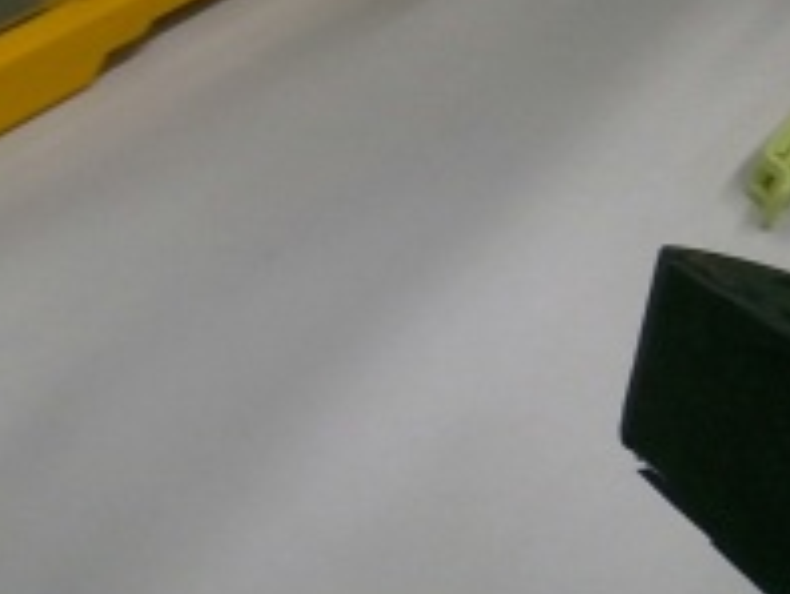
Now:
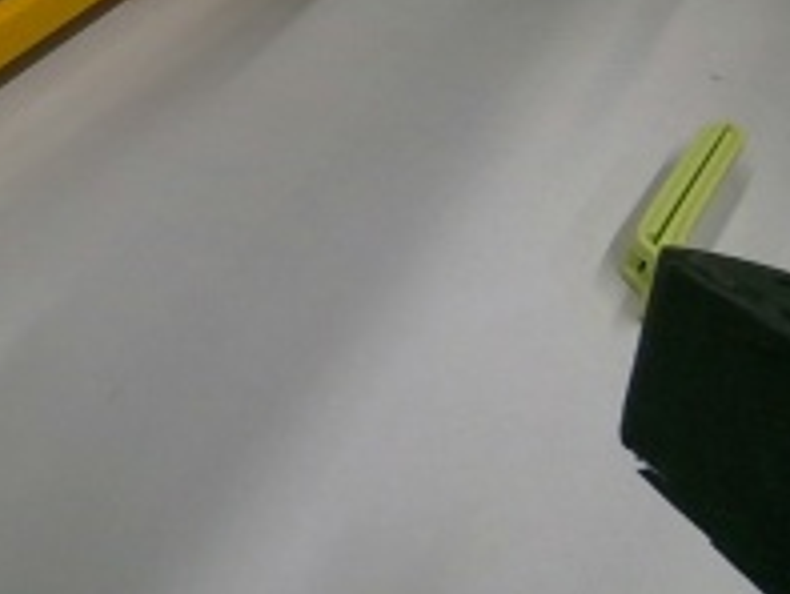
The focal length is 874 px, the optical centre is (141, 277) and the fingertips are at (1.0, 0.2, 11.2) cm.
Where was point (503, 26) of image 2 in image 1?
[639, 0]
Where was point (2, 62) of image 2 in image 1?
[178, 2]
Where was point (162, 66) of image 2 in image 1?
[316, 19]
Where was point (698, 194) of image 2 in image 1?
out of view
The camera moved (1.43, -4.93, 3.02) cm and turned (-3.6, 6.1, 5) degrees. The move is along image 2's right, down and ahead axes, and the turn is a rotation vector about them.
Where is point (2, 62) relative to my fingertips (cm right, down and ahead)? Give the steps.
Same point in image 1: (178, 2)
Lens distortion: small
With the camera's turn undone = (178, 2) rotated by (3.6, -6.1, -5) degrees = (58, -59)
Disparity in y = -59 − 62 = -121 px
Pixels from centre = -59 − 277 = -336 px
Depth = (focal length × move down − pixels from centre × move ahead) ÷ disparity = (874 × (-4.93) − (-336) × 3.02) ÷ (-121) = (-4308.82 − (-1014.72)) ÷ (-121) = -3294.1 ÷ (-121) = 27.2 cm
Right of the camera = (x − centre x) × depth ÷ focal length = (2 − 141) × 27.2 ÷ 874 = -4.3 cm
Down from the camera = (y − centre y) × depth ÷ focal length = (62 − 277) × 27.2 ÷ 874 = -6.7 cm
From the fingertips = (right, down, depth) − fingertips = (-4.3, -6.7, 27.2) − (1.0, 0.2, 11.2) = (-5.3, -6.9, 16.0) cm
Between the fingers? no
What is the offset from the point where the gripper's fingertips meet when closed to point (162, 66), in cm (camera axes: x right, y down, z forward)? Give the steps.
Same point in image 1: (316, 19)
Lens distortion: small
With the camera's turn undone = (316, 19) rotated by (3.6, -6.1, -5) degrees = (198, -48)
Disparity in y = -48 − 66 = -114 px
Pixels from centre = -48 − 277 = -325 px
Depth = (focal length × move down − pixels from centre × move ahead) ÷ disparity = (874 × (-4.93) − (-325) × 3.02) ÷ (-114) = (-4308.82 − (-981.5)) ÷ (-114) = -3327.32 ÷ (-114) = 29.2 cm
Right of the camera = (x − centre x) × depth ÷ focal length = (162 − 141) × 29.2 ÷ 874 = 0.7 cm
Down from the camera = (y − centre y) × depth ÷ focal length = (66 − 277) × 29.2 ÷ 874 = -7.0 cm
From the fingertips = (right, down, depth) − fingertips = (0.7, -7.0, 29.2) − (1.0, 0.2, 11.2) = (-0.3, -7.2, 18.0) cm
Between the fingers? no
